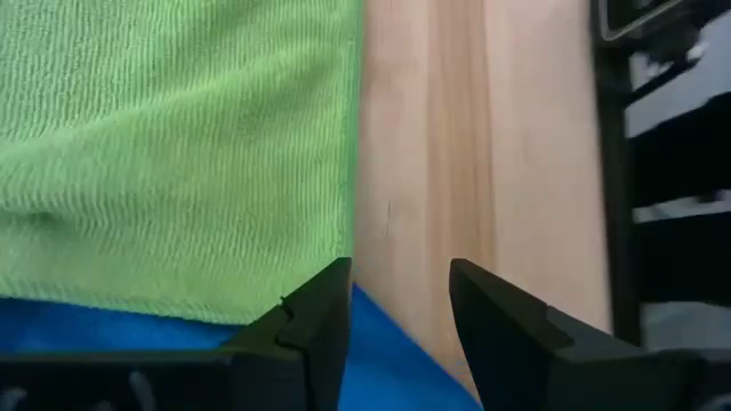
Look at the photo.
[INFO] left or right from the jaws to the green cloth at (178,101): Left
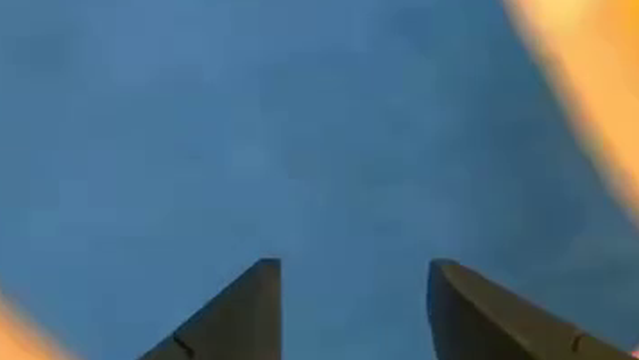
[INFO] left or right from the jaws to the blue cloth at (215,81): Left
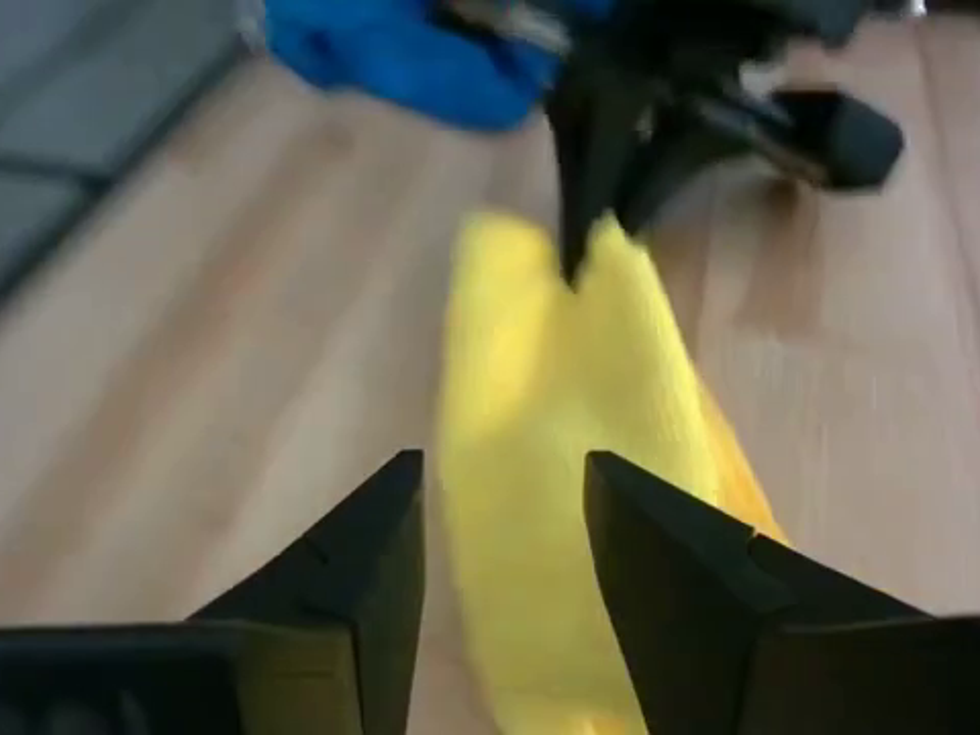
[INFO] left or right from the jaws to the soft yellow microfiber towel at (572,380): Right
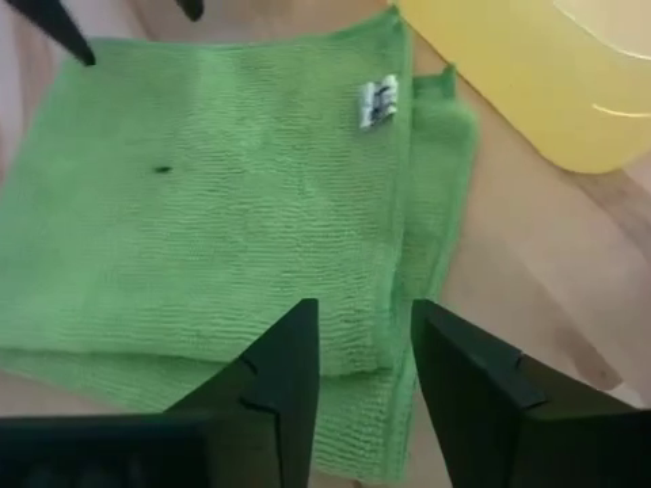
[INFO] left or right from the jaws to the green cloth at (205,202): Left
